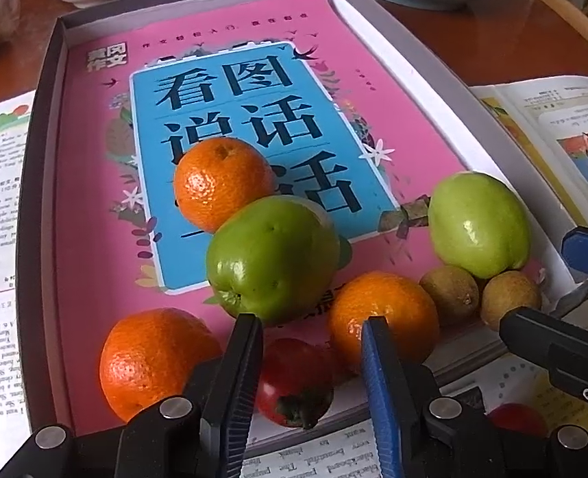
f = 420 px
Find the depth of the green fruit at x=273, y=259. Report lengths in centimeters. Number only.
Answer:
13.2
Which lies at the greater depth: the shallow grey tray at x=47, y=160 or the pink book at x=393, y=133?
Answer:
pink book
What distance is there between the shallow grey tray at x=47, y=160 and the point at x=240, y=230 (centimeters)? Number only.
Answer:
13.4
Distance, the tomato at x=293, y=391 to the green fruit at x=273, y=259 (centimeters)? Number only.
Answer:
4.1
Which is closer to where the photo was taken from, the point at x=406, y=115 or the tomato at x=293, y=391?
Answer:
tomato at x=293, y=391
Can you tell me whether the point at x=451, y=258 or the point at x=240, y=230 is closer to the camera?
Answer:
point at x=240, y=230
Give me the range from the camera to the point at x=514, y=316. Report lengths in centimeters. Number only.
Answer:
11.9
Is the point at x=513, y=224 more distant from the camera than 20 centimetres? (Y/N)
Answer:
N
